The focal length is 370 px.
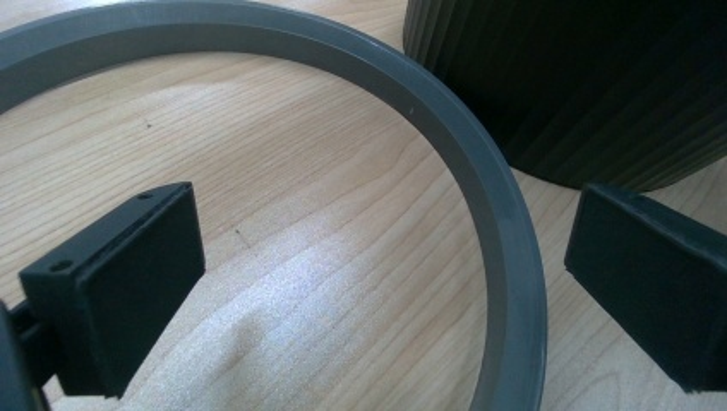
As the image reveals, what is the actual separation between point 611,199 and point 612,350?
101 millimetres

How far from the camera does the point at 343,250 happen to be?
153 mm

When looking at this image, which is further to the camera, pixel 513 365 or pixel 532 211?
pixel 532 211

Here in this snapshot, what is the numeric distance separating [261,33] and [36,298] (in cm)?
17.6

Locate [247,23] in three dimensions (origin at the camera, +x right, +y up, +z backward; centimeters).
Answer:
(-6.0, 9.5, -19.3)

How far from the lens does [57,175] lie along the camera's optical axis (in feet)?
0.501

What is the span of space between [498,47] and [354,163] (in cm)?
7.9

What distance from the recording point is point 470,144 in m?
0.167

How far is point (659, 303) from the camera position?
0.070 metres

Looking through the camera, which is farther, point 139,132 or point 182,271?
point 139,132

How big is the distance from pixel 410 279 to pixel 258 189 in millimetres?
76

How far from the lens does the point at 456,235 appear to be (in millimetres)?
164

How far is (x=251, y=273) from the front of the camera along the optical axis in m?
0.144

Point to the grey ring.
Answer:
(480, 163)

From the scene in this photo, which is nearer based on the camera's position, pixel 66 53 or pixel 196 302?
pixel 196 302

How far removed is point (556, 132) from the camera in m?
0.161

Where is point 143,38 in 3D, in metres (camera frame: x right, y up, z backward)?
(-0.110, 0.084, -0.185)

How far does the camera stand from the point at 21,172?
0.495ft
